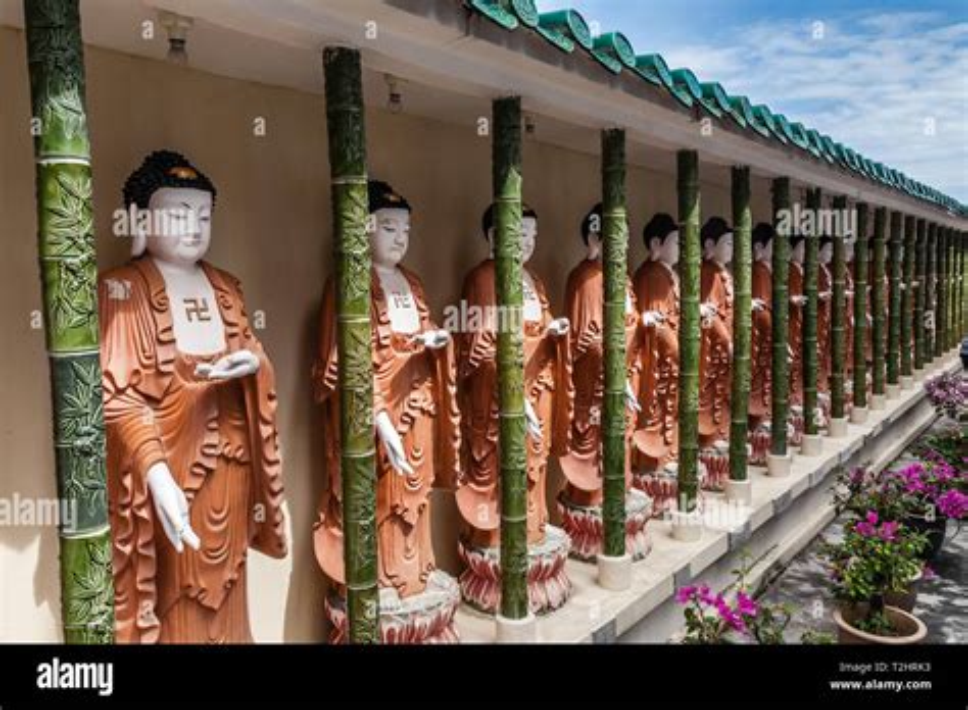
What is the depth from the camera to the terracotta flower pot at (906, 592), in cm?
598.8
